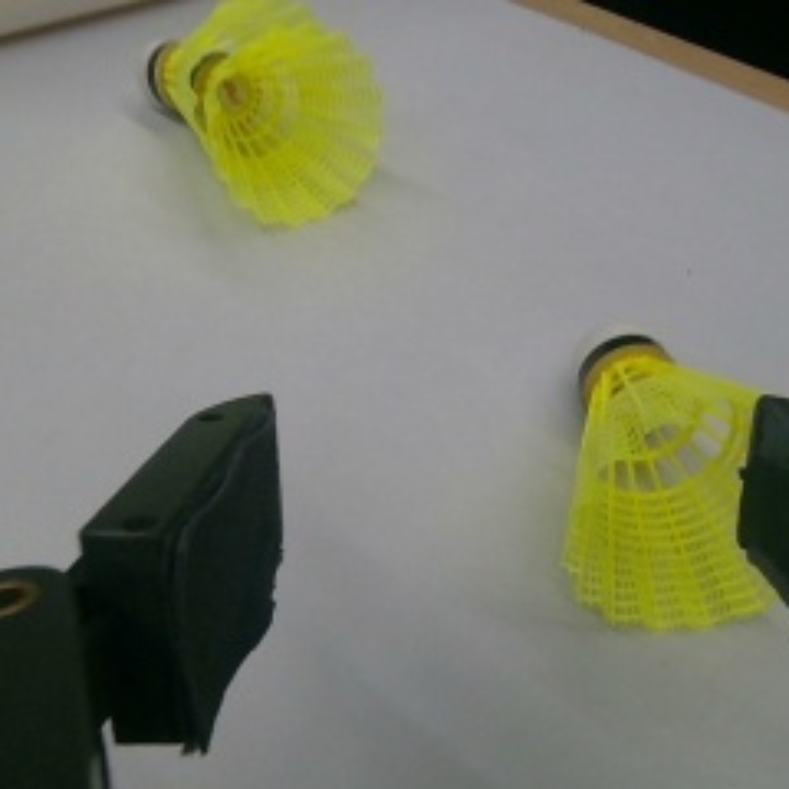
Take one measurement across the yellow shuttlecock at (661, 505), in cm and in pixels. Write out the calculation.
True span ~ 7.0 cm
Edges: (651, 341), (670, 626)
Span in the image = sqrt((670 - 651)**2 + (626 - 341)**2) = 286 px
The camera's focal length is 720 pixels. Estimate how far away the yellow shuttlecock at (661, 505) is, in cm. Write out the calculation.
Depth = focal length * true span / span in the image = 720 * 7.0 / 286 = 17.6 cm
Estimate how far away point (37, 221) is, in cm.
23.8
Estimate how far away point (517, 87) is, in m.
0.348
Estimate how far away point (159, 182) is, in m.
0.260
